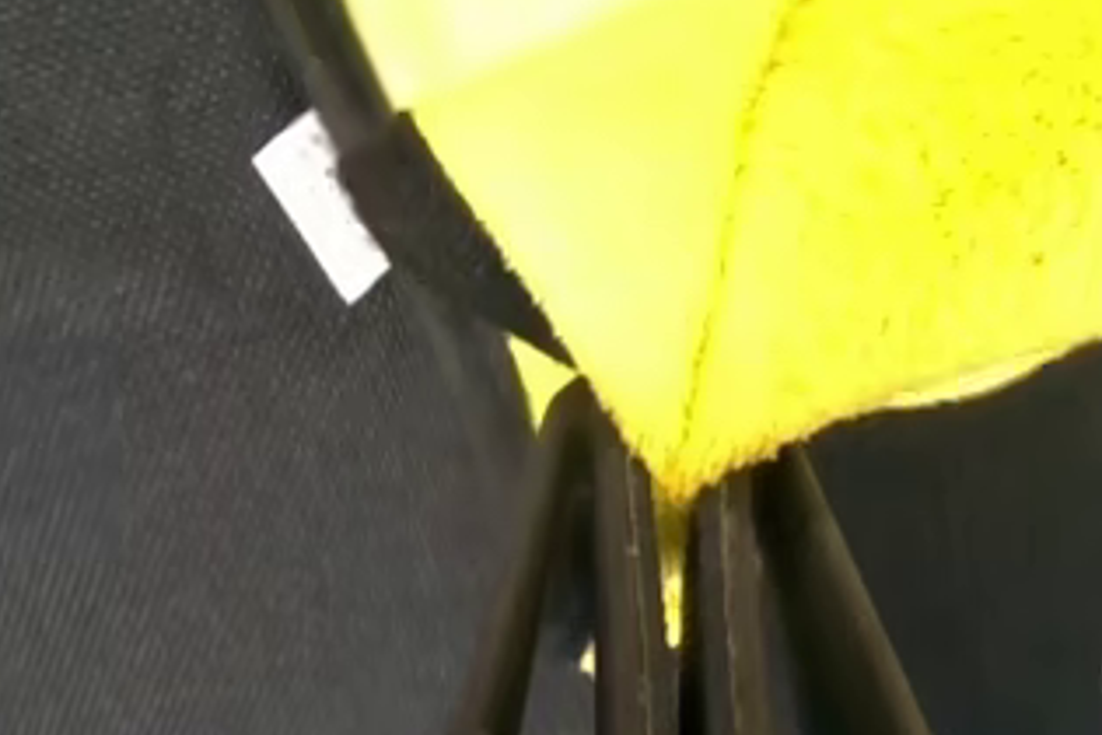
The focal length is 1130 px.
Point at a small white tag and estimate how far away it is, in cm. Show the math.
Location: (299, 152)
Edges: (280, 134), (376, 280)
Size in the image = sqrt((376 - 280)^2 + (280 - 134)^2) = 175 px
Real size ≈ 2.4 cm
Distance from the camera = focal length * real size / size in the image = 1130 * 2.4 / 175 = 15.5 cm
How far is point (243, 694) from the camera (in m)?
0.20
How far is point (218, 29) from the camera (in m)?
0.15
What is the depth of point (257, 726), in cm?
19.8
